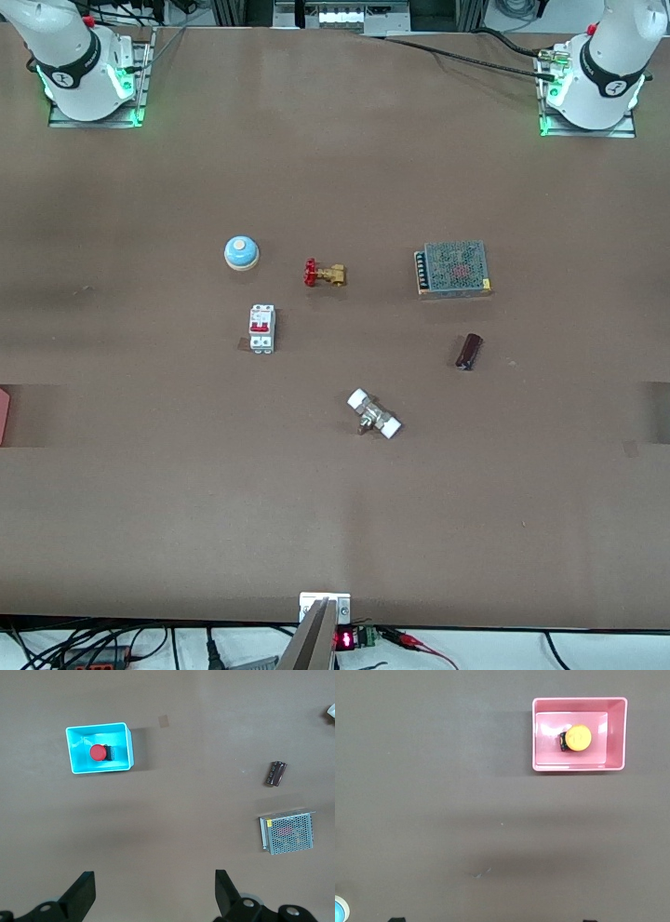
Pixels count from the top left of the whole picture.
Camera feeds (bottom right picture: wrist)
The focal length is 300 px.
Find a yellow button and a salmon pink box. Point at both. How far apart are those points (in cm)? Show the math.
Yellow button: pixel (578, 738), depth ≈ 44.4 cm
Salmon pink box: pixel (616, 732), depth ≈ 48.2 cm
Difference in the image plane ≈ 7.3 cm
Depth difference = 48.2 - 44.4 = 3.8 cm
Straight-line distance = √(difference in the image plane² + depth difference²) = √(7.3² + 3.8²) = 8.2 cm
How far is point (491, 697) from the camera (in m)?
0.513
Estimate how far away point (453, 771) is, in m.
0.534
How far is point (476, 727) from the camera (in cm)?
52.1
